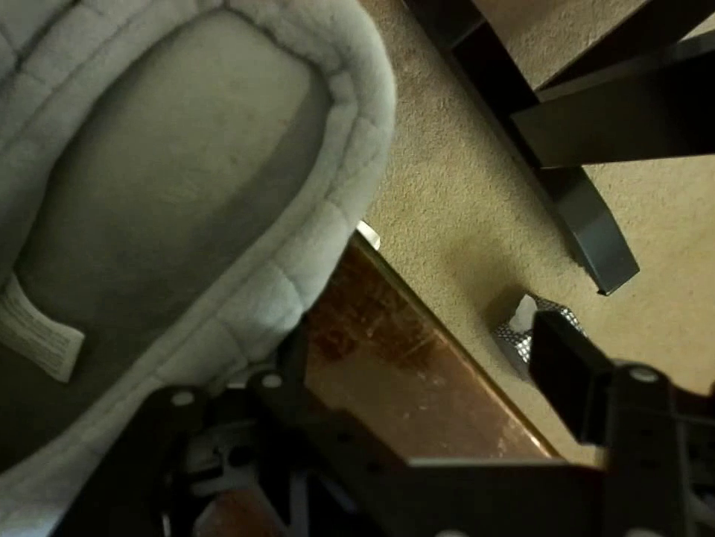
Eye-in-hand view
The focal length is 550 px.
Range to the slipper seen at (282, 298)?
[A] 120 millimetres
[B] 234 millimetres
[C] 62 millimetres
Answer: A
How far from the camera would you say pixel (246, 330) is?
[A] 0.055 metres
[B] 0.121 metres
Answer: B
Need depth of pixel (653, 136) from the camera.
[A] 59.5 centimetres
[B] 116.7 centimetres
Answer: A
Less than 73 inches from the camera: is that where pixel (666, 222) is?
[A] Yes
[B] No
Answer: A
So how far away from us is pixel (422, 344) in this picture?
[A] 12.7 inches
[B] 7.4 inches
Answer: B
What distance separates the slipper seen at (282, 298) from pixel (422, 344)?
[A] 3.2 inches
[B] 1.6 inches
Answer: A
